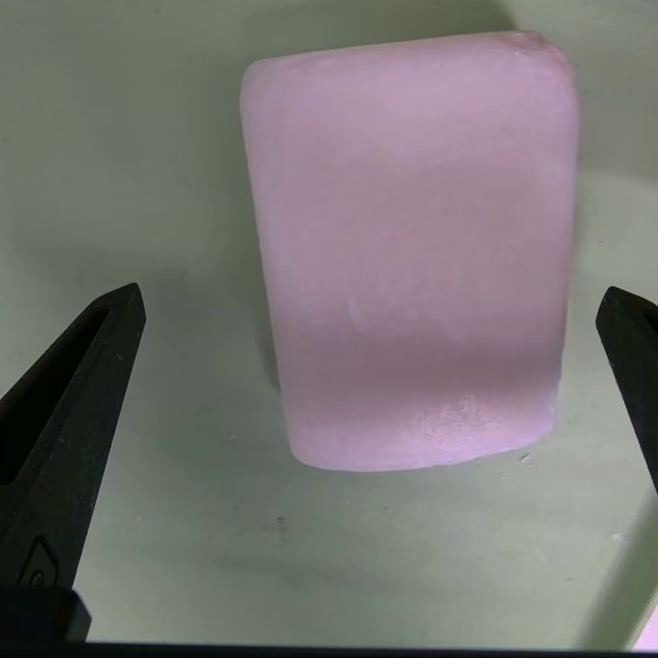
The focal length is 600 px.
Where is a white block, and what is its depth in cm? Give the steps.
Location: (408, 247)
Endpoints: (402, 42), (450, 464)
Size in the image = √((450 - 402)² + (464 - 42)²) = 425 px
Physical size ≈ 8.5 cm
Distance = focal length × physical size / size in the image = 600 × 8.5 / 425 = 12.0 cm
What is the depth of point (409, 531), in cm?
17.2
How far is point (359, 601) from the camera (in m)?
0.183
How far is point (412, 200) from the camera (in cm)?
10.5
